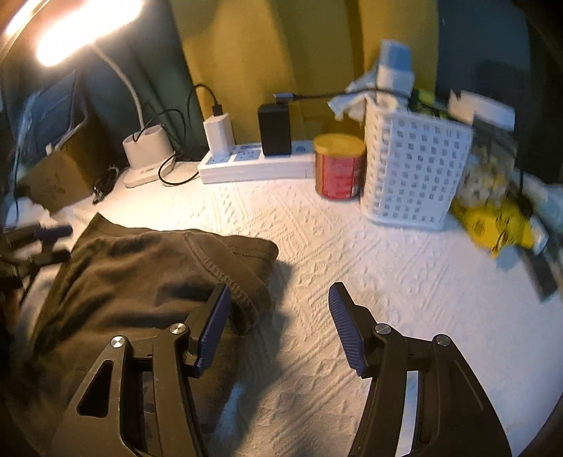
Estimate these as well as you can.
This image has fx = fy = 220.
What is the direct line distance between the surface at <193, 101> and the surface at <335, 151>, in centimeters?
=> 23.8
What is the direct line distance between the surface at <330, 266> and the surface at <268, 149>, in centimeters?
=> 16.8
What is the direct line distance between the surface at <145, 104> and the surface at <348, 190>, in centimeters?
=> 35.2
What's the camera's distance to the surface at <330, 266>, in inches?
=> 6.8
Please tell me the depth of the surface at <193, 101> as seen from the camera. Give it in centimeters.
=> 27.6
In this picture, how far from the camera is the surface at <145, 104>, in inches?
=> 10.8
